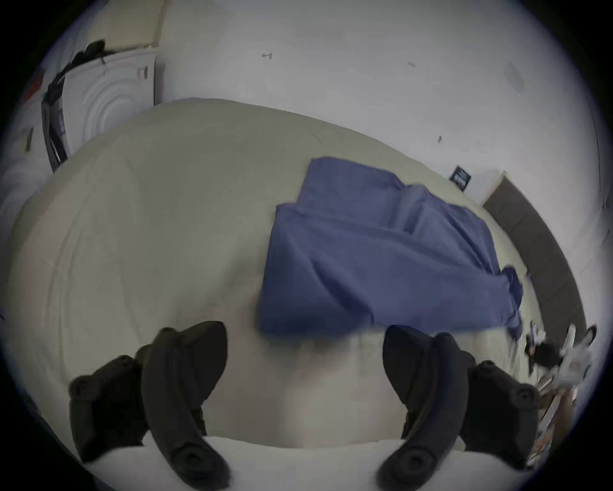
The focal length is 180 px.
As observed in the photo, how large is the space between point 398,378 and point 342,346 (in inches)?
2.91

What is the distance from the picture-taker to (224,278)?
0.139 m

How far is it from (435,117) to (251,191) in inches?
40.22

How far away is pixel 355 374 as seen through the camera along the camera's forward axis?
0.120 m

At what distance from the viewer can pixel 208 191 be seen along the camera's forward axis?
7.62 inches

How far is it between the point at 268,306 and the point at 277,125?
50.6 centimetres

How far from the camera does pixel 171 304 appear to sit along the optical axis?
0.110 meters

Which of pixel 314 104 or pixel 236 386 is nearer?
pixel 236 386

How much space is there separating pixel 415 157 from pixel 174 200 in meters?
1.074

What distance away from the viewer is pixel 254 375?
0.102m

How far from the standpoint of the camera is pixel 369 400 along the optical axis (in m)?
0.107

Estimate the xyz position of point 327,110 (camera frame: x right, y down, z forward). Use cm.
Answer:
(9.7, -63.9, 69.8)

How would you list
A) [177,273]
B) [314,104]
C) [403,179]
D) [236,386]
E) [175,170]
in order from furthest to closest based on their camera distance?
[314,104], [403,179], [175,170], [177,273], [236,386]

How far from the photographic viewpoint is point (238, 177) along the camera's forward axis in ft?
0.741

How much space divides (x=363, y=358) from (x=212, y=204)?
0.216 m

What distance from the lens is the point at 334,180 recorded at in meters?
0.290

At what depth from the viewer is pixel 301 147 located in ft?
1.181

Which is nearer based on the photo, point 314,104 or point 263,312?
point 263,312

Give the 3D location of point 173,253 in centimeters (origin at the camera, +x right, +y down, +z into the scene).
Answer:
(-11.9, 0.7, 13.4)

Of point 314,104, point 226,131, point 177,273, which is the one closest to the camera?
point 177,273

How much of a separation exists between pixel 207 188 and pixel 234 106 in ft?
1.878

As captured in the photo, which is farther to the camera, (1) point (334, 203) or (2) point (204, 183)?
(1) point (334, 203)

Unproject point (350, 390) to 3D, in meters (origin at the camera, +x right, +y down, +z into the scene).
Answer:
(0.034, 0.113, 0.110)
